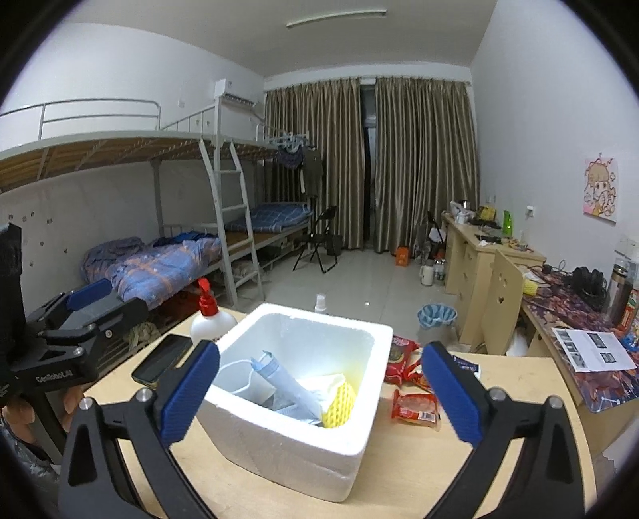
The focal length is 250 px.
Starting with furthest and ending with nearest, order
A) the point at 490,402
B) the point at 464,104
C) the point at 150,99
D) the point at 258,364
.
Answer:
the point at 464,104
the point at 150,99
the point at 258,364
the point at 490,402

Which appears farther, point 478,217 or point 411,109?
point 411,109

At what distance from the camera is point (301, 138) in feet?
9.32

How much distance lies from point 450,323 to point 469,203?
84.70 inches

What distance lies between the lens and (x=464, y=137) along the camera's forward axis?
2584mm

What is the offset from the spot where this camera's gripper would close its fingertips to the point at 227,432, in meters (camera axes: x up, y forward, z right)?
(-0.116, 0.054, -0.088)

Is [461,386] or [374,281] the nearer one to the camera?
[461,386]

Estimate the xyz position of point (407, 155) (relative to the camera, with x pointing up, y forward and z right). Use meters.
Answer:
(1.629, 2.985, 1.224)

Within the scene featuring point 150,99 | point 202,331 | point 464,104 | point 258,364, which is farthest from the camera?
point 464,104

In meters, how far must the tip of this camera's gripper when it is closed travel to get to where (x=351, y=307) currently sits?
2.03

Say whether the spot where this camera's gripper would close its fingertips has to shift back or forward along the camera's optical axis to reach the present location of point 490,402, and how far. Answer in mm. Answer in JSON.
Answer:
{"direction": "back", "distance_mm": 68}

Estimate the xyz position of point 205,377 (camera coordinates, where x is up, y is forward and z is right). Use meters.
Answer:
(-0.046, 0.093, -0.051)

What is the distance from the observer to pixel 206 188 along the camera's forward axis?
9.081 feet

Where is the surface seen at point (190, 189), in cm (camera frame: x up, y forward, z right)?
(99.8, 252.2, -155.1)

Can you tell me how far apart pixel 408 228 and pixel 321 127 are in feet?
6.63

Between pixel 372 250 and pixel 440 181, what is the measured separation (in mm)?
1496

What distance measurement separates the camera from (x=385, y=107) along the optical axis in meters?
2.84

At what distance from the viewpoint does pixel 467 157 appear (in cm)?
266.3

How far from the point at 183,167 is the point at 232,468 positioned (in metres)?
2.98

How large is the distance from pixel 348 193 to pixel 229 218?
1.77m

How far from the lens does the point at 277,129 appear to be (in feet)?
10.44

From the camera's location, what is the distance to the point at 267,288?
8.149ft

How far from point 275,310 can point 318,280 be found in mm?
2361

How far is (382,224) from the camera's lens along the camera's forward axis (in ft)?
11.32

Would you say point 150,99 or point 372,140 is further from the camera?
point 372,140

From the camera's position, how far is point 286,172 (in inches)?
146.53

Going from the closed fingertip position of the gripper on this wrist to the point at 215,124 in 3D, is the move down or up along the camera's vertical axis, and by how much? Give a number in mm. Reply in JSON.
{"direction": "up", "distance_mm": 1228}
